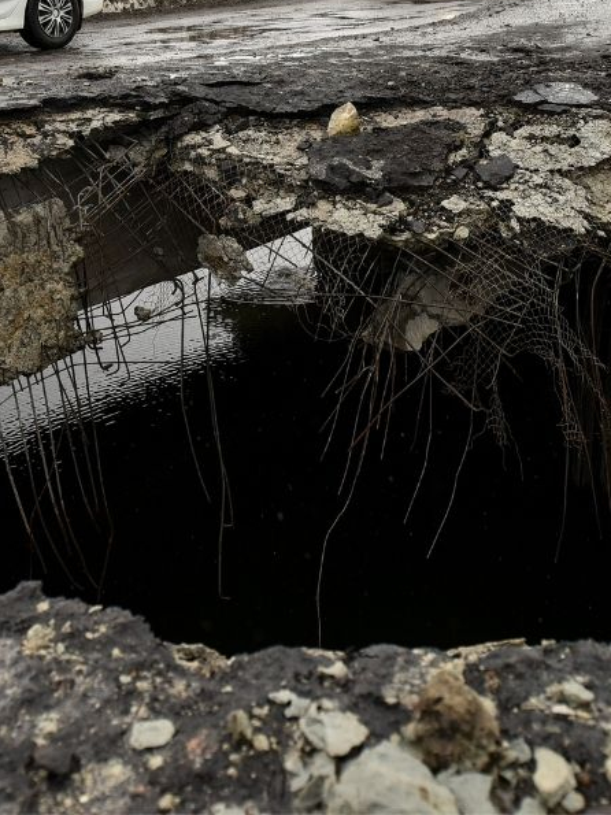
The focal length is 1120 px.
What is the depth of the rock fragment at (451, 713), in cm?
169.7
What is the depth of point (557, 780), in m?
1.64
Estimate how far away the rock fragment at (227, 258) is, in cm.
556.6
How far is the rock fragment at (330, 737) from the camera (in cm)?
173.1
